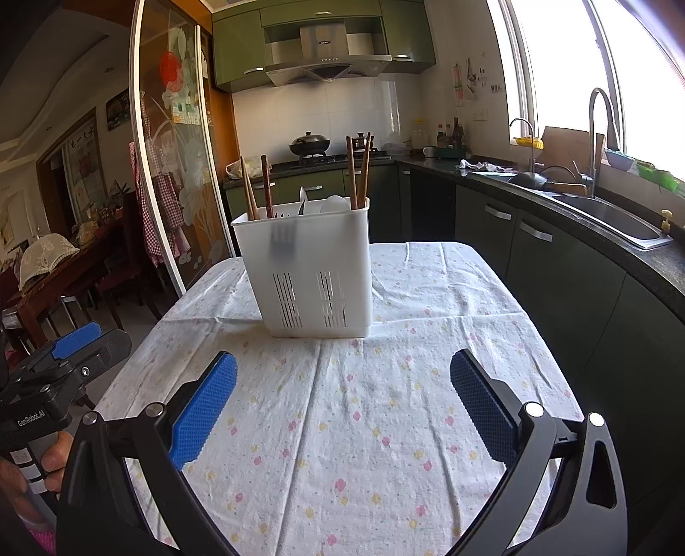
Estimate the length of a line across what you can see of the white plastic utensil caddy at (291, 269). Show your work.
True size ≈ 13.7 cm
Edge pixels: (247, 271), (370, 267)
Size in pixels = sqrt((370 - 247)^2 + (271 - 267)^2) = 123 px
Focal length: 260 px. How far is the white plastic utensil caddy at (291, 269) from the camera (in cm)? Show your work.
Depth = focal length * true size / size in pixels = 260 * 13.7 / 123 = 29.0 cm
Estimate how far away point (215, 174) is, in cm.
161.4
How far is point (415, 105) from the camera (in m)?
2.007
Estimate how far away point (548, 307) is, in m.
0.536
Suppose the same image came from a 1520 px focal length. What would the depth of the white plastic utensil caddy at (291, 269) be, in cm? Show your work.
Depth = focal length * true size / size in pixels = 1520 * 13.7 / 123 = 169.3 cm
